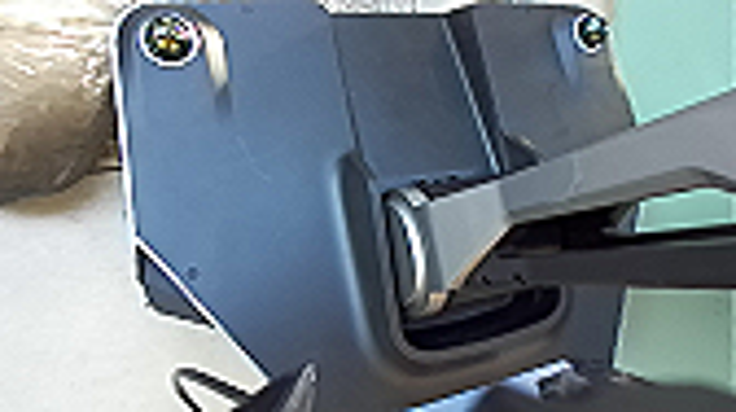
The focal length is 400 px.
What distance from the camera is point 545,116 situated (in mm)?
537

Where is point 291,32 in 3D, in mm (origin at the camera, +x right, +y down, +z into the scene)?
(-86, -195, 446)

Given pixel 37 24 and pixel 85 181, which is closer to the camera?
pixel 37 24

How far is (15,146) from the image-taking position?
48.3 cm

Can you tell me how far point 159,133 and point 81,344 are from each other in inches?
17.33

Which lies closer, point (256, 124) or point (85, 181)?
point (256, 124)

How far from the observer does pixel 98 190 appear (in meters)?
0.629

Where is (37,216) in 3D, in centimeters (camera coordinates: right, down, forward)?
(-50.7, 1.7, 60.7)

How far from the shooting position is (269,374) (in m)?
0.377

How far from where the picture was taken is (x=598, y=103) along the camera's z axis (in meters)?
0.566

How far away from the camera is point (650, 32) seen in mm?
884

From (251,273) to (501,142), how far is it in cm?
35.1

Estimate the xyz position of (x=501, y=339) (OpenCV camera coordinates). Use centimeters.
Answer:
(14.5, 14.5, 43.1)

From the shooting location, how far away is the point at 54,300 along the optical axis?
24.16 inches

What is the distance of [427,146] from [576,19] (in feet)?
0.928

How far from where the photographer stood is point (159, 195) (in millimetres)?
387

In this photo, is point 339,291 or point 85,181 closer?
point 339,291

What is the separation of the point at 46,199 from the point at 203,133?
0.391 metres

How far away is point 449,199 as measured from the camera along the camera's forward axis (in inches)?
10.87

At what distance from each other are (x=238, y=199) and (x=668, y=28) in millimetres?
989

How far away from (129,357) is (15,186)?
0.999 feet
